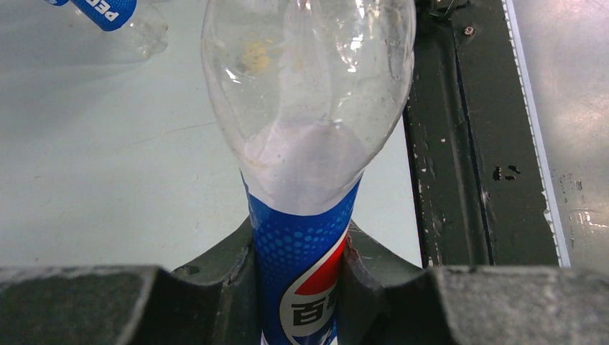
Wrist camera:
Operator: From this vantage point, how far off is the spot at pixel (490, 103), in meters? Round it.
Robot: approx. 0.33 meters
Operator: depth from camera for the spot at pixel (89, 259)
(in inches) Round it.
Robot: approx. 14 inches
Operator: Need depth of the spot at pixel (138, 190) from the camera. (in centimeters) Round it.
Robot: approx. 37 centimeters
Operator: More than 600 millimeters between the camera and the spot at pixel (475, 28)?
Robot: no
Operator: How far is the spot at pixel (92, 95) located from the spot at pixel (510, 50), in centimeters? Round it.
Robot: approx. 51 centimeters
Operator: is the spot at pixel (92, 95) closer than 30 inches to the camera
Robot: yes
